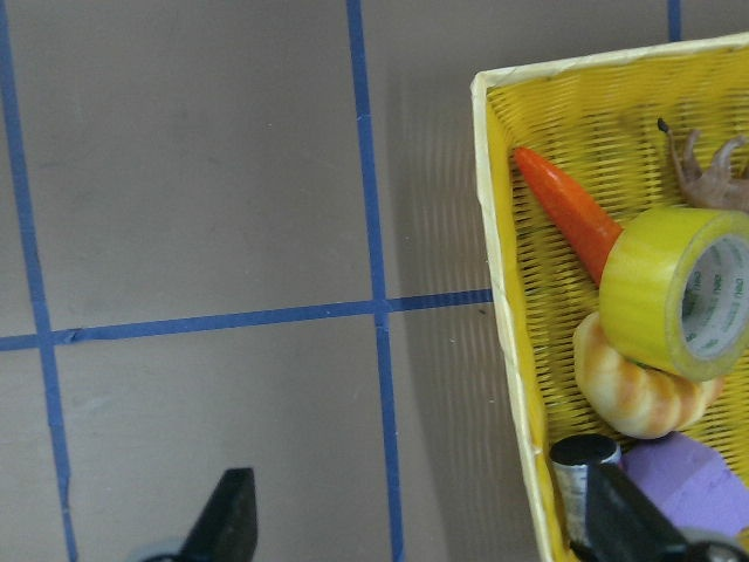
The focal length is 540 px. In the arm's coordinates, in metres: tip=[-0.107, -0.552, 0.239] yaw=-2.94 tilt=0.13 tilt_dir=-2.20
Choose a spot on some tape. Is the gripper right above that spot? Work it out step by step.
Tape: pixel (674, 303)
Going straight down, the gripper lands at: (363, 350)
Offset right in the picture ≈ 0.180 m
Offset up in the picture ≈ 0.036 m
Picture right, in the arm's axes = (cos(yaw), sin(yaw)) = (cos(-2.94), sin(-2.94)) = (-0.980, -0.200)
Picture up, in the arm's axes = (-sin(yaw), cos(yaw)) = (0.200, -0.980)
Move = offset right * picture right + offset up * picture up = 0.180 * (-0.980, -0.200) + 0.036 * (0.200, -0.980) = (-0.169, -0.071) m
Goal = tip + move = (-0.107, -0.552) + (-0.169, -0.071) = (-0.276, -0.623) m
Length of the move = sqrt((-0.169)^2 + (-0.071)^2) = 0.183 m
Lined up (within 0.02 m)? 0.183 >= 0.02, so no
